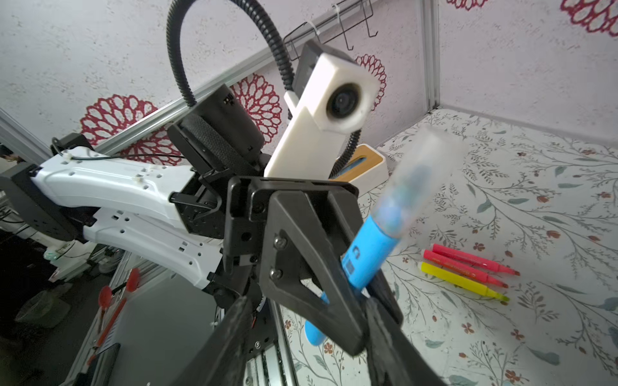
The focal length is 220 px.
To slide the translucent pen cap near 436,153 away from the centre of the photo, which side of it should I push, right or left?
Left
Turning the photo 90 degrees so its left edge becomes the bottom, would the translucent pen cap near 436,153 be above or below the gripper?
Above
